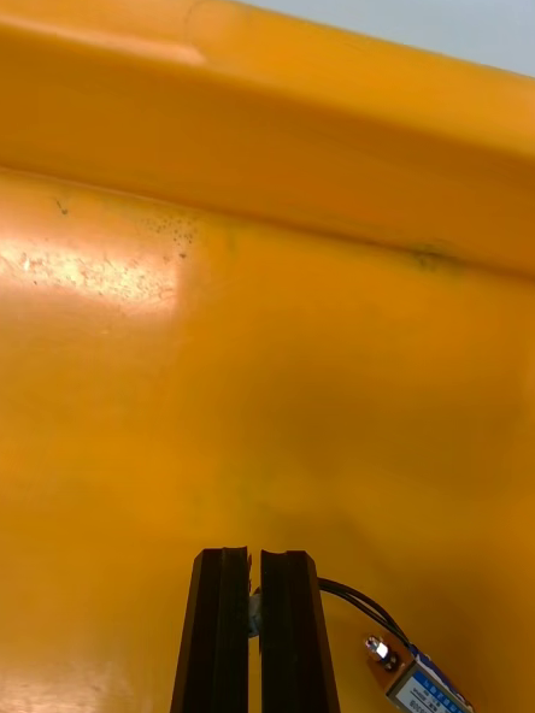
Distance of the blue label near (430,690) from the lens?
about 13.3 cm

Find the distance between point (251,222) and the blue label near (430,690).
about 14.4 cm

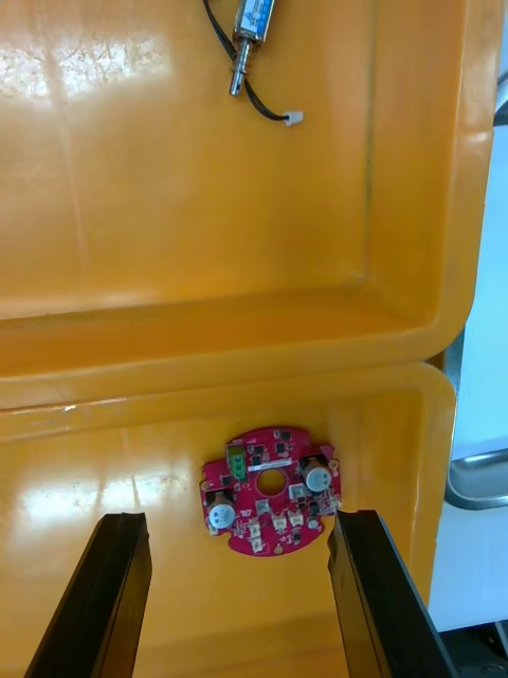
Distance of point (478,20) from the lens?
about 14.3 cm

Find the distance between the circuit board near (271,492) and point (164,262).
about 16.2 cm

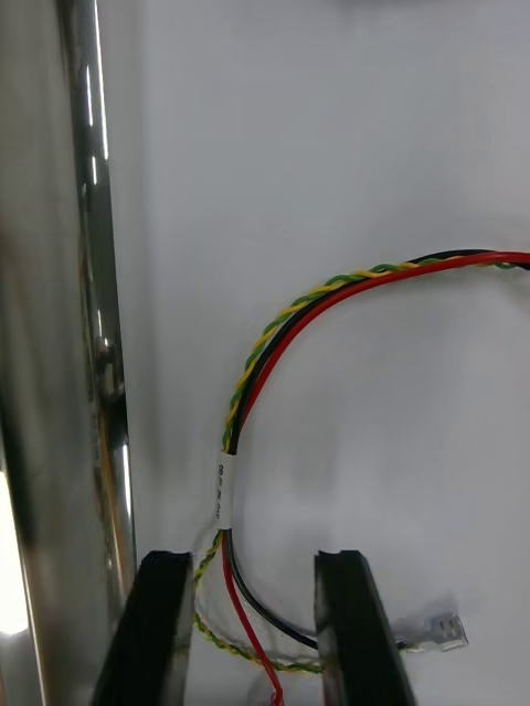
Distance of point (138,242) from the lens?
about 10.3 cm

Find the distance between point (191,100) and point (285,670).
about 15.9 cm

